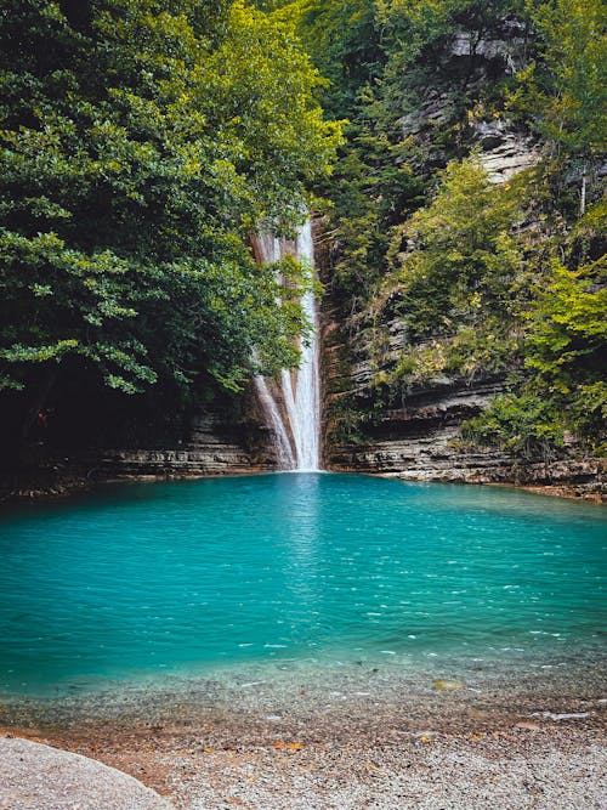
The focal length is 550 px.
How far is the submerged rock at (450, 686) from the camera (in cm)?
413.7
